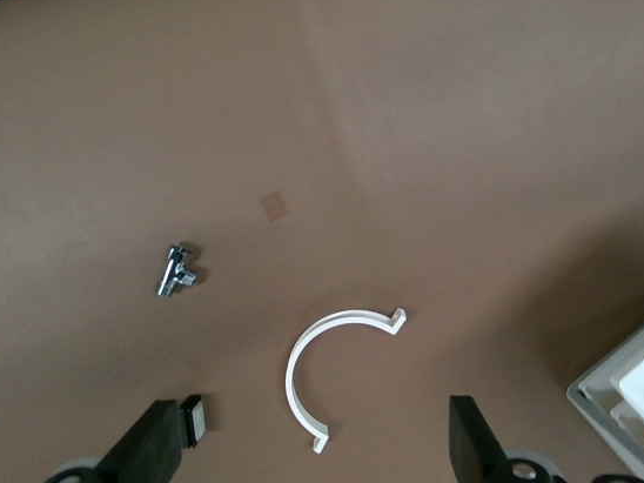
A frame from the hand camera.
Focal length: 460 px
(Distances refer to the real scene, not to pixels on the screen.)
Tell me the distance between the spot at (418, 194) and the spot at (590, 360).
306 mm
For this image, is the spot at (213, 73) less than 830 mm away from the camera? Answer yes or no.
yes
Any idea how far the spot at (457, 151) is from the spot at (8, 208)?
500 mm
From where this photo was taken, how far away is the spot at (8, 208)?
510 mm
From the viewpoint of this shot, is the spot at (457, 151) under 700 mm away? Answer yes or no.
yes
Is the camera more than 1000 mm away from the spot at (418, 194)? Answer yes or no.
no
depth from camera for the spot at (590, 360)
553 mm
